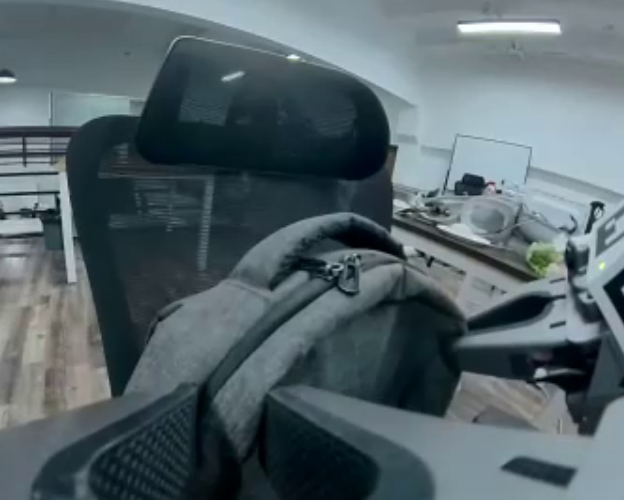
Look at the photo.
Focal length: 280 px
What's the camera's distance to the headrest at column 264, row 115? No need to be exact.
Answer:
The depth is 34 centimeters.
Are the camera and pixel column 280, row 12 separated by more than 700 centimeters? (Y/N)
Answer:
N
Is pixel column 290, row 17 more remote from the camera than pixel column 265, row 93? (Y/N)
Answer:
Y
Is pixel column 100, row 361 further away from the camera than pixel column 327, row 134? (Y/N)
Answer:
Y
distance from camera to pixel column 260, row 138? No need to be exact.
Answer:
Somewhere near 34 centimeters.
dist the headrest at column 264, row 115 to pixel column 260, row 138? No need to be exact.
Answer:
Looks like 3 centimeters.
